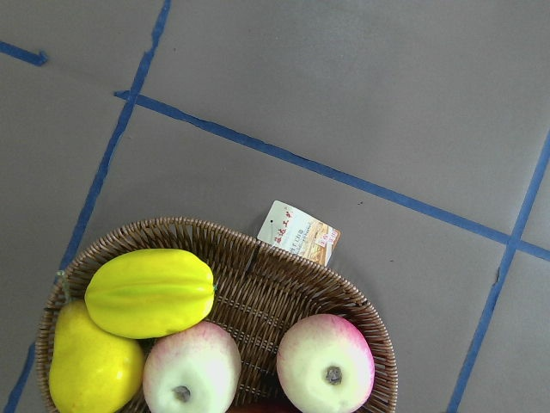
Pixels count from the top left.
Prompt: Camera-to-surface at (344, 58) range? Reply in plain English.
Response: Along the camera's viewing axis, the surface at (344, 58) is 0.390 m out.

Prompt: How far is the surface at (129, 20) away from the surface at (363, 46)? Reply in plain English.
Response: A string stretched from the surface at (129, 20) to the surface at (363, 46) would measure 0.229 m.

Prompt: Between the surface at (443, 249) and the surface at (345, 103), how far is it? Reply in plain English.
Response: The direct distance between the surface at (345, 103) and the surface at (443, 249) works out to 0.174 m.

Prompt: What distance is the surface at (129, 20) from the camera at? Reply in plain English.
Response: The distance between the lens and the surface at (129, 20) is 0.381 m.

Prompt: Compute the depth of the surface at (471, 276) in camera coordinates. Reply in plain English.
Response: The surface at (471, 276) sits 0.396 m from the camera.

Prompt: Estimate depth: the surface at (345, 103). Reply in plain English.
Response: The estimated depth of the surface at (345, 103) from the camera is 0.390 m.

